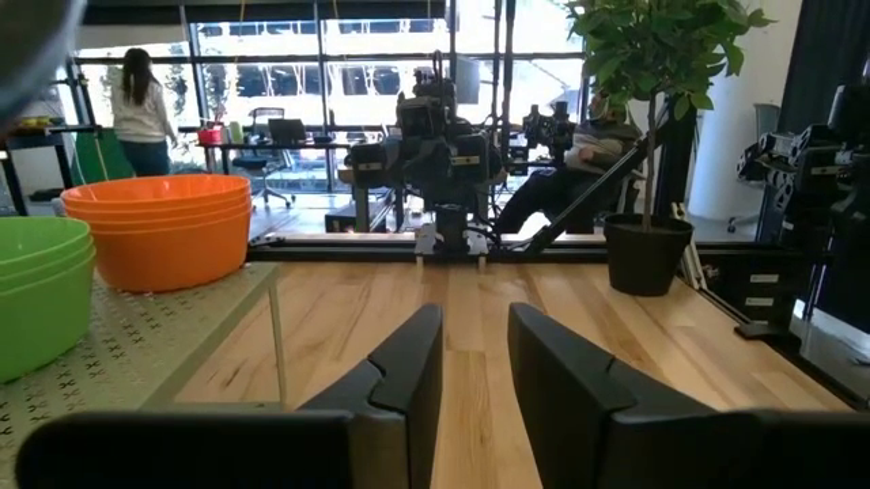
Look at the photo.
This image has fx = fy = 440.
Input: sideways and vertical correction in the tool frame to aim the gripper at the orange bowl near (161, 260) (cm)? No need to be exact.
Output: left 19 cm / down 5 cm
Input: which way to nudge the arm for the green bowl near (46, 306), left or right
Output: left
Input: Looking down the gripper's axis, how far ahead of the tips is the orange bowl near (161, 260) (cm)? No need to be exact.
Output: 17 cm
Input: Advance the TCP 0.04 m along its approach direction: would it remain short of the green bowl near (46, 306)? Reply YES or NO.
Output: YES
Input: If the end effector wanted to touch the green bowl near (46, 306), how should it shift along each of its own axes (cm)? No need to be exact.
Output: left 19 cm / down 4 cm / forward 9 cm
